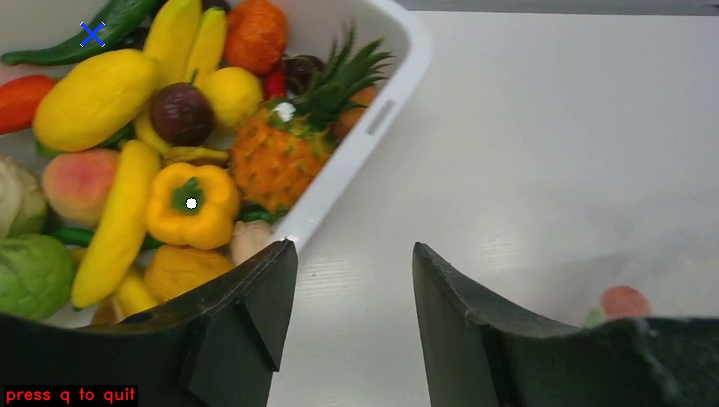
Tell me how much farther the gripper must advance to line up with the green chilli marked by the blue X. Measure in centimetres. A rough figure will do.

Approximately 26 cm

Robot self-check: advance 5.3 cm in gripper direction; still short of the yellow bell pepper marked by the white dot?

Yes

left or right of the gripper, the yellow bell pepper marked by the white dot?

Left

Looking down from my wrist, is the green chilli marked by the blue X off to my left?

Yes

